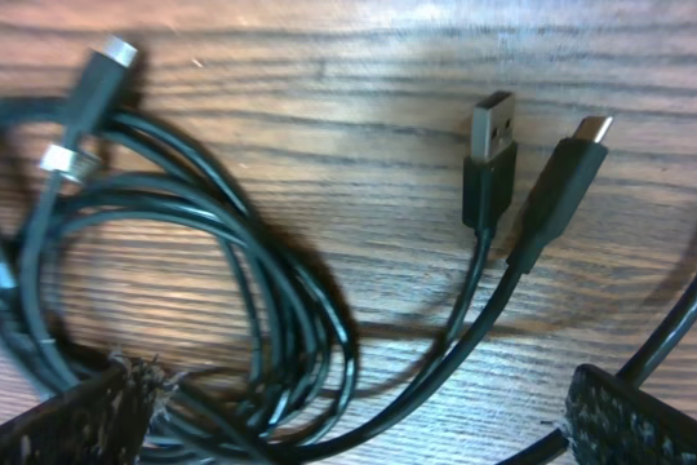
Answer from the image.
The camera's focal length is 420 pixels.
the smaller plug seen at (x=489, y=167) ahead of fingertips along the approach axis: 0.9 in
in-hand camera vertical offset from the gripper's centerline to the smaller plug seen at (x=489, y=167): up by 1.7 in
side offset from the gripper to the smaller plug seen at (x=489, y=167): right by 1.1 in
